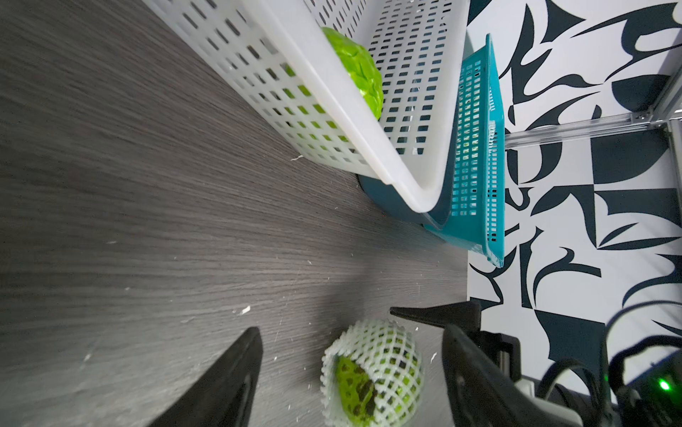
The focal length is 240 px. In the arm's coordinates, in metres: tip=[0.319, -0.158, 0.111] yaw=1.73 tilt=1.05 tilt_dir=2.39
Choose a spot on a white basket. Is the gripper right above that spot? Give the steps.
White basket: pixel (415, 57)
Where the gripper would land: (228, 300)
Error right in the image ≈ 0.130 m
Error up in the image ≈ 0.194 m
Image right, in the arm's axes = (cos(yaw), sin(yaw)) = (cos(1.73), sin(1.73)) = (-0.159, 0.987)
Image up, in the arm's axes = (-sin(yaw), cos(yaw)) = (-0.987, -0.159)
Move = error right × image right + error up × image up = 0.130 × (-0.159, 0.987) + 0.194 × (-0.987, -0.159) = (-0.212, 0.097) m
New position = tip + move = (0.319, -0.158) + (-0.212, 0.097) = (0.107, -0.061) m
Distance to move = √((-0.212)² + 0.097²) = 0.233 m
Lined up (within 0.02 m)? 0.233 ≥ 0.02, so no
